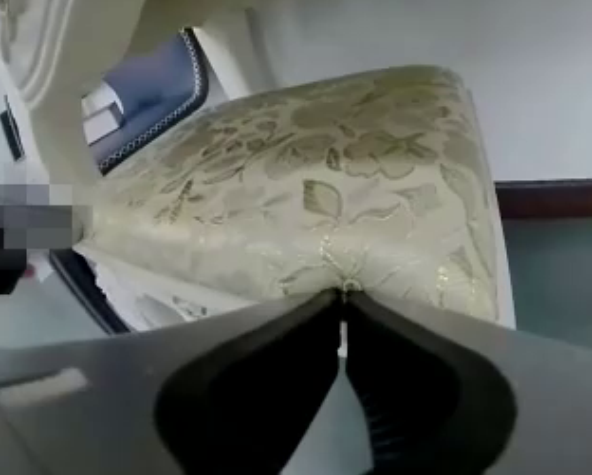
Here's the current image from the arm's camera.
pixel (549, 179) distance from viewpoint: 42.5 centimeters
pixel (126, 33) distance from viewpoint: 13.1 centimeters
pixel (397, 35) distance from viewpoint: 36.3 centimeters
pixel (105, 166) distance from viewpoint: 36.4 centimeters
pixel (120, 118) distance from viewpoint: 49.1 centimeters
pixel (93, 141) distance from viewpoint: 47.4 centimeters
